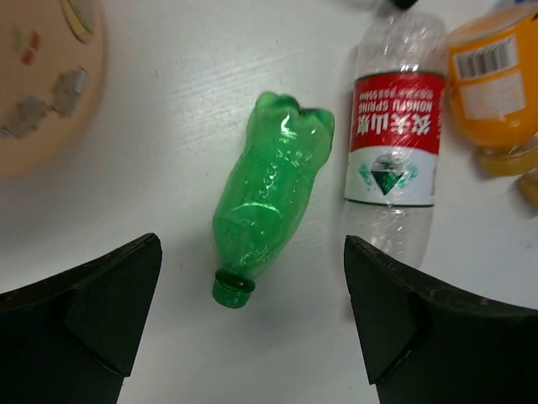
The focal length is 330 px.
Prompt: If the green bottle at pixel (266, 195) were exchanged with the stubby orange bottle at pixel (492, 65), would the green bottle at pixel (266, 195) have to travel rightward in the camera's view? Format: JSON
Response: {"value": "yes"}

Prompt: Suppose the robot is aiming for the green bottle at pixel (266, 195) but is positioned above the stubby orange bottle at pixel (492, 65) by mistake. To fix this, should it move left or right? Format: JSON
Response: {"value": "left"}

